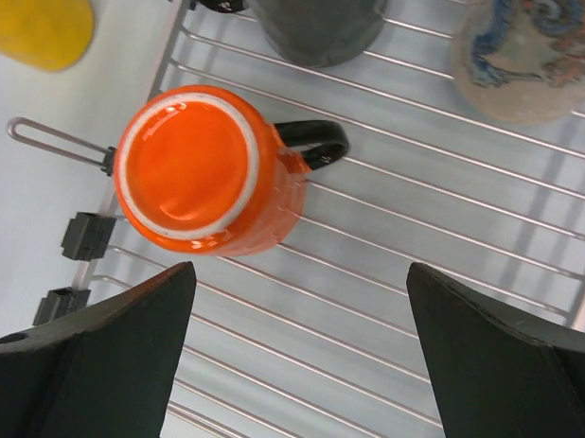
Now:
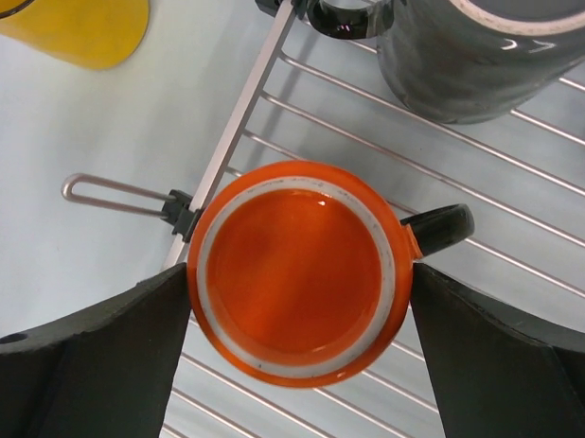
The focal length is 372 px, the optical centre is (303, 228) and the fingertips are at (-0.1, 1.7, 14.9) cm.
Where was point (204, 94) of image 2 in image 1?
[141, 78]
